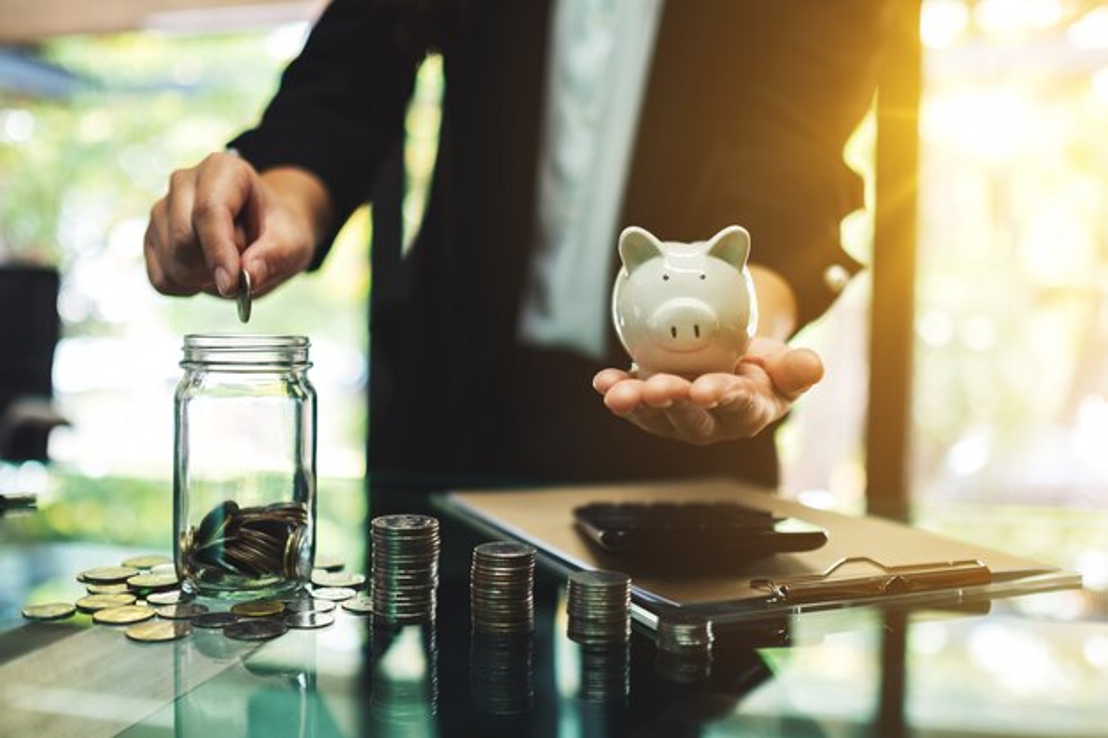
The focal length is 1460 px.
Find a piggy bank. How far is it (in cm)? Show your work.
Location: (684, 303)
Edge pixels: (659, 372), (724, 229)
Size in the image = √((724 - 659)² + (372 - 229)²) = 157 px
Physical size ≈ 6.5 cm
Depth = focal length × physical size / size in the image = 1460 × 6.5 / 157 = 60.4 cm
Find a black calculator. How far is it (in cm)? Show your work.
Location: (692, 531)
Edge pixels: (577, 528), (825, 538)
Size in the image = √((825 - 577)² + (538 - 528)²) = 248 px
Physical size ≈ 10.6 cm
Depth = focal length × physical size / size in the image = 1460 × 10.6 / 248 = 62.4 cm
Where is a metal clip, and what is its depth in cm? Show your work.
Location: (877, 581)
Edge pixels: (751, 586), (992, 572)
Size in the image = √((992 - 751)² + (586 - 572)²) = 241 px
Physical size ≈ 10.1 cm
Depth = focal length × physical size / size in the image = 1460 × 10.1 / 241 = 61.2 cm
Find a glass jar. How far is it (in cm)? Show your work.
Location: (245, 466)
Edge pixels: (241, 597), (246, 337)
Size in the image = √((246 - 241)² + (597 - 337)²) = 260 px
Physical size ≈ 11.6 cm
Depth = focal length × physical size / size in the image = 1460 × 11.6 / 260 = 65.1 cm
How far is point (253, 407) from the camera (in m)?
0.675
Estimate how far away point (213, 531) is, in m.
0.604
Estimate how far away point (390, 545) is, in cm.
57.9
